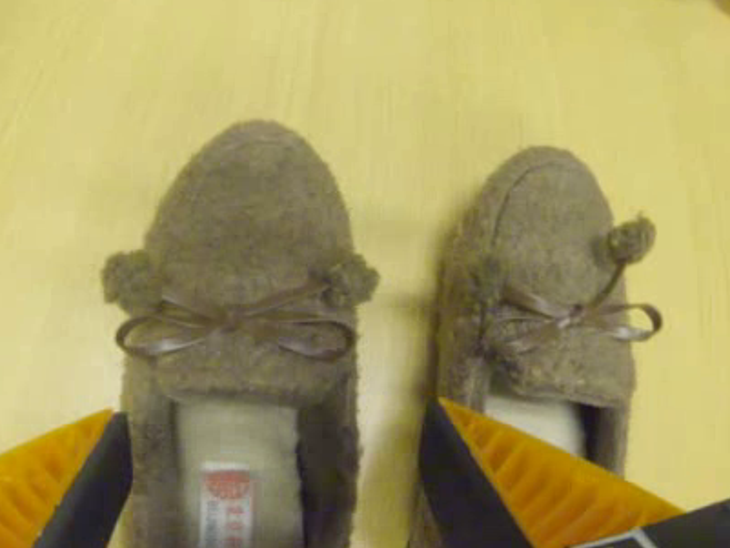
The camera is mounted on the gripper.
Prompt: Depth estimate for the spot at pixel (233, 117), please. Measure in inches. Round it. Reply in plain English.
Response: From the lens, the spot at pixel (233, 117) is about 12 inches away.

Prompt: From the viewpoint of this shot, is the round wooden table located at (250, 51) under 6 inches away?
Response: no

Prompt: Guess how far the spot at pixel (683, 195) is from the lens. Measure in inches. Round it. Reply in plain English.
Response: The spot at pixel (683, 195) appears at a camera distance of 14 inches.

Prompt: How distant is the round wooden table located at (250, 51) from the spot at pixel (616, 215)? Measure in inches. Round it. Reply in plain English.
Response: The vector from the spot at pixel (616, 215) to the round wooden table located at (250, 51) has a length of 10 inches.

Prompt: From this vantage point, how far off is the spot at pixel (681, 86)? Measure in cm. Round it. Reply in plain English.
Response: The range from the camera to the spot at pixel (681, 86) is 40 centimetres.

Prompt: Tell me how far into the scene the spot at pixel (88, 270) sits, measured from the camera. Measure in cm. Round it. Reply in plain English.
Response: The estimated depth of the spot at pixel (88, 270) from the camera is 26 centimetres.

